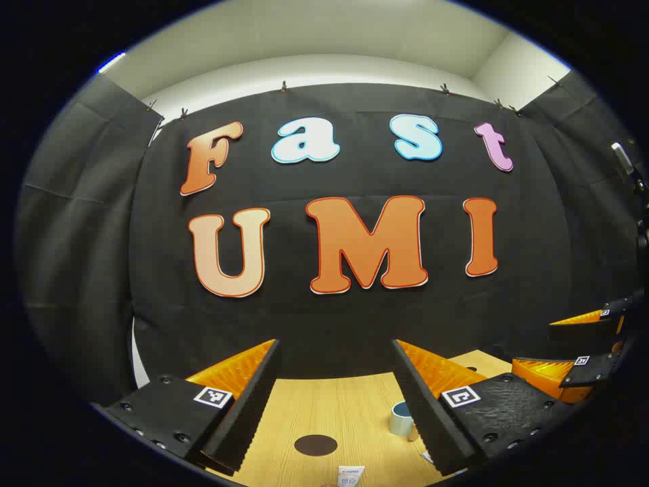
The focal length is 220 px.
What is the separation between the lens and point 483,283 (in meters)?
0.76

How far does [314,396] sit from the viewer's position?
2.027ft

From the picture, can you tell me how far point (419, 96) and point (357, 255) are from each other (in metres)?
1.03

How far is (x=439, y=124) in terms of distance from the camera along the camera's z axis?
0.81m

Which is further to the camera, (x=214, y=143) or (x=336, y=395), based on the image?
(x=214, y=143)

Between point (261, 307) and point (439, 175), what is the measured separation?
951 mm

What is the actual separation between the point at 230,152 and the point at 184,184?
0.27 metres

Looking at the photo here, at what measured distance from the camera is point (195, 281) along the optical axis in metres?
0.78

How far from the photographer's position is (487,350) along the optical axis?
73.9 cm

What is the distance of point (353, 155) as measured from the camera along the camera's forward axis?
0.80 metres

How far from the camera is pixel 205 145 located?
32.50 inches

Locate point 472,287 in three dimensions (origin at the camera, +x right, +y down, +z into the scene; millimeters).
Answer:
(635, 216, 758)

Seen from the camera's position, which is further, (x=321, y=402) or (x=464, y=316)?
(x=464, y=316)

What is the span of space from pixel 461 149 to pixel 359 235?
2.358 ft

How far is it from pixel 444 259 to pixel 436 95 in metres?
1.05

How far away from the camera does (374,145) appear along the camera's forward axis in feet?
2.64

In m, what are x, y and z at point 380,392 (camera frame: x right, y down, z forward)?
(0.201, 0.628, 0.602)

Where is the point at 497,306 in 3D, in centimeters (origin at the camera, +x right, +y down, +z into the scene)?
(82.5, 33.8, 74.7)

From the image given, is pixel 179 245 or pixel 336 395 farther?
pixel 179 245

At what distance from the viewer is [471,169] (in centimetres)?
79.0

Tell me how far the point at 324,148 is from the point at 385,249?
518 millimetres
